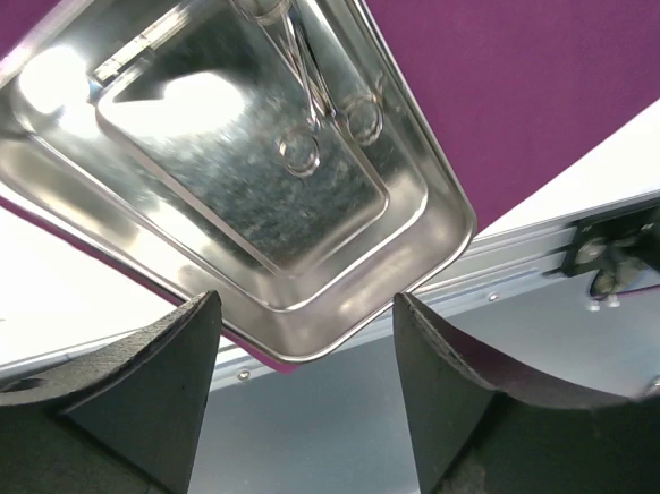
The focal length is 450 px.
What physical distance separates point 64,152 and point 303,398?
29.7cm

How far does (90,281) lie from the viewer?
259 mm

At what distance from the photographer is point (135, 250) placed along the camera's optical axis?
0.231 m

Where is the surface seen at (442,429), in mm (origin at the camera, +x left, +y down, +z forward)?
(-23, 37, 90)

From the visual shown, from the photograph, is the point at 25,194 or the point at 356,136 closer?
the point at 25,194

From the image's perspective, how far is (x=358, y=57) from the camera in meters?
0.230

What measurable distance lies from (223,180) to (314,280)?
10.8 cm

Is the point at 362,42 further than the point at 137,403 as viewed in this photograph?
Yes

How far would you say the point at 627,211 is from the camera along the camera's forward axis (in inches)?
16.23

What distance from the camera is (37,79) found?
0.610ft

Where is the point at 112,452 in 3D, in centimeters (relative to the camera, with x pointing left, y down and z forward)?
(3.6, 3.4, 7.3)

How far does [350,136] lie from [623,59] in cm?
19.9

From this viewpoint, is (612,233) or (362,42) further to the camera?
(612,233)

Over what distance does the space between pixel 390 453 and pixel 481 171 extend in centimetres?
40.2

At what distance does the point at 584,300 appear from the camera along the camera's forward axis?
499mm

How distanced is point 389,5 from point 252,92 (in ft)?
0.267

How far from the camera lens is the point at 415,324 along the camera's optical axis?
0.376 ft

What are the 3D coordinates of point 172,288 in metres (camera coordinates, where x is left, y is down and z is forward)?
(0.084, 0.022, 0.236)

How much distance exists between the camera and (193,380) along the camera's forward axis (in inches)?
4.64

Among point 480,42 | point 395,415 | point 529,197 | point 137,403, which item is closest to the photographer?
point 137,403

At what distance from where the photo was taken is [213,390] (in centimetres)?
36.2

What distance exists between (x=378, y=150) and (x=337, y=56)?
6.5cm

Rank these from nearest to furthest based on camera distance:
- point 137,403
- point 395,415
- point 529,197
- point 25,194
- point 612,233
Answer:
point 137,403 → point 25,194 → point 529,197 → point 612,233 → point 395,415
